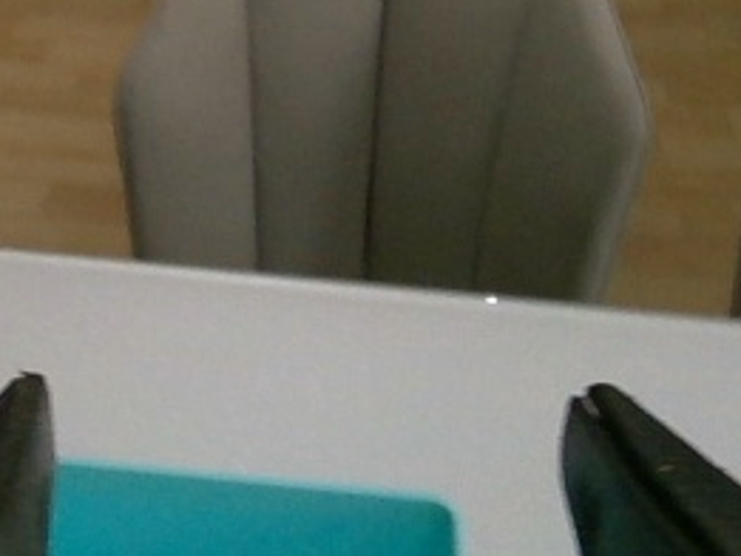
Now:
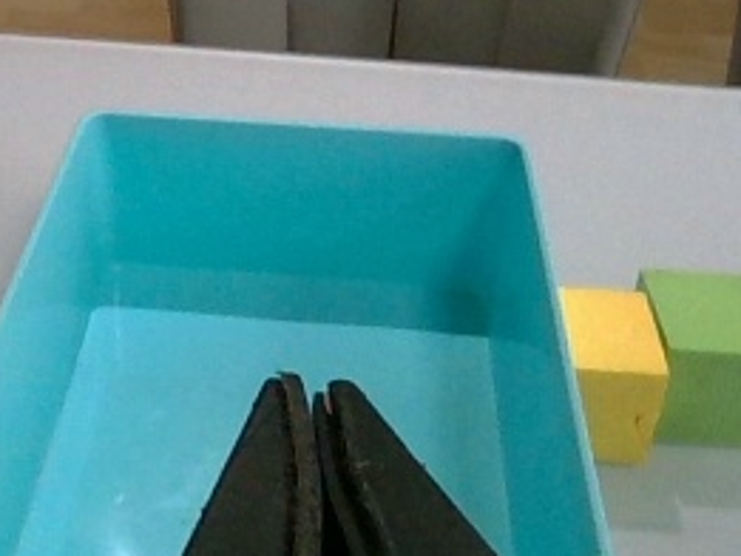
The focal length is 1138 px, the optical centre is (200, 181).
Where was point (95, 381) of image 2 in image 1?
out of view
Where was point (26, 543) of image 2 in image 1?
out of view
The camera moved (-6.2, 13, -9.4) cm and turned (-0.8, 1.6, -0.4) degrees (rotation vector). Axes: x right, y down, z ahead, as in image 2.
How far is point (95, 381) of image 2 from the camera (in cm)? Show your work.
Match in image 1: out of view, so can't triangulate
Depth ≈ 59.8 cm
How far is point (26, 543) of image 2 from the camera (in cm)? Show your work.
Match in image 1: out of view, so can't triangulate
Depth ≈ 50.8 cm
